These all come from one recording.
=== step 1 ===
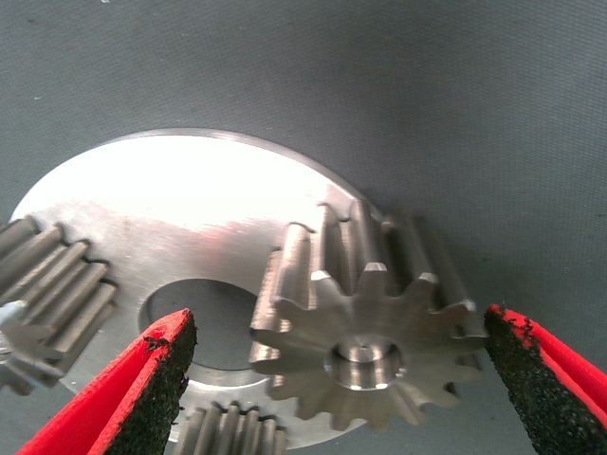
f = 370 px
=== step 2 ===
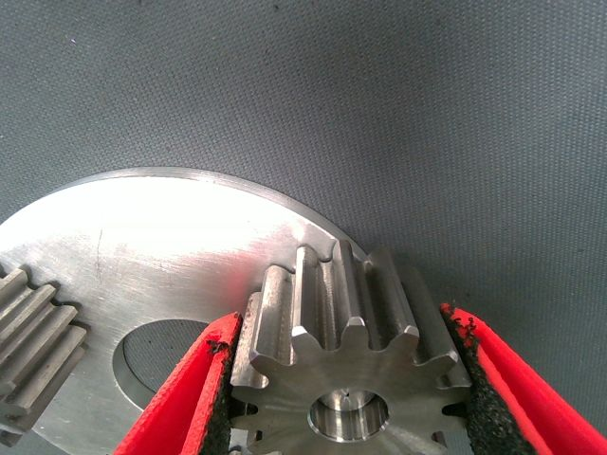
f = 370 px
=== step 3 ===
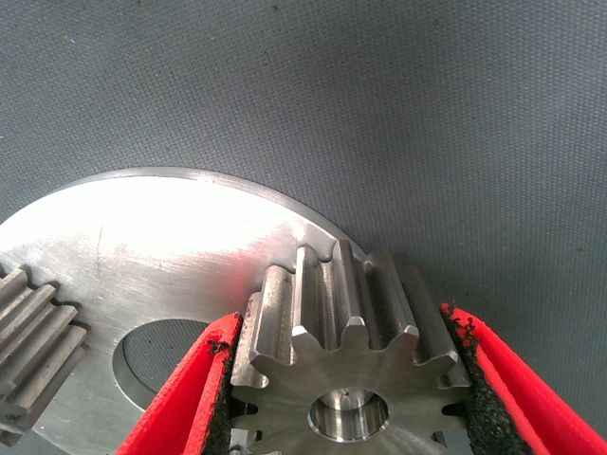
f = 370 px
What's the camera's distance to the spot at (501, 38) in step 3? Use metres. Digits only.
0.07

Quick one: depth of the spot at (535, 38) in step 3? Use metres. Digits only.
0.07

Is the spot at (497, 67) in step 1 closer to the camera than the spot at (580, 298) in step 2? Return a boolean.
True

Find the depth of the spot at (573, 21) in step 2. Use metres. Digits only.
0.07

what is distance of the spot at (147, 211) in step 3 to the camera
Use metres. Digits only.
0.08

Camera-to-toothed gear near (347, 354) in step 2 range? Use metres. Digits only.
0.07

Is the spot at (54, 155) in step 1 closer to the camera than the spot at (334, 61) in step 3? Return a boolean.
False

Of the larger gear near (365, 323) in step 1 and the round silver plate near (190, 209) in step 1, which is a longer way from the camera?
round silver plate

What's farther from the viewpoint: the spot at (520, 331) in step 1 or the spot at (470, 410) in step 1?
spot at (470, 410) in step 1

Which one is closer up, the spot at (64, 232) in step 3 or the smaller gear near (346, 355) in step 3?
smaller gear near (346, 355) in step 3

